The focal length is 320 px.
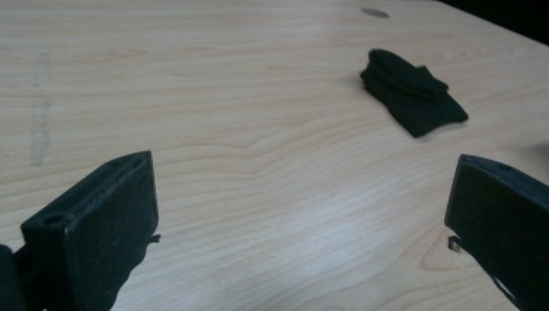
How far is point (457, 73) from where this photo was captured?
1.254ft

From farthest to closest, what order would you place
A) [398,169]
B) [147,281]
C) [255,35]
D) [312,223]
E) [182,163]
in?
[255,35]
[398,169]
[182,163]
[312,223]
[147,281]

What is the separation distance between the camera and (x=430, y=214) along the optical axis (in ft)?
0.637

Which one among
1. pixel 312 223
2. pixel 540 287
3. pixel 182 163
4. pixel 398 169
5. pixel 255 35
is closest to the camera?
pixel 540 287

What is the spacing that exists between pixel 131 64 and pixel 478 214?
286 mm

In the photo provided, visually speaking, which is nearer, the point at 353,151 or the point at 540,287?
the point at 540,287

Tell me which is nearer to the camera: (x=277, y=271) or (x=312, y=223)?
(x=277, y=271)

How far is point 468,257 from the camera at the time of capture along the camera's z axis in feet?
0.567

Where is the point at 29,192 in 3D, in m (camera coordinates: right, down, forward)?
(-0.129, 0.020, 0.164)

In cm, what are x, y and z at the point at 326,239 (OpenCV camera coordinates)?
(2.8, 4.5, 16.9)

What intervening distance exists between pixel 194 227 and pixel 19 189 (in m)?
0.095

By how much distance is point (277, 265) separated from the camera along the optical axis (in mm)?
154

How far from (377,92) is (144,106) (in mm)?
203

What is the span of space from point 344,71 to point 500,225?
0.932 feet

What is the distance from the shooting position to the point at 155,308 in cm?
13.0

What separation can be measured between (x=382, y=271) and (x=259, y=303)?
0.212 ft

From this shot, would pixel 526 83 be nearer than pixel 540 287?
No

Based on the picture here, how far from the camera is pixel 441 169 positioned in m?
0.230

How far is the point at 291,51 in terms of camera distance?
1.171 ft

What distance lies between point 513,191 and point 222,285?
4.59 inches

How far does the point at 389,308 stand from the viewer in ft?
0.475

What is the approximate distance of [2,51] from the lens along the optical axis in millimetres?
267

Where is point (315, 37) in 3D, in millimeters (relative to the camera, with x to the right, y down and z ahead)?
(52, -152, 404)
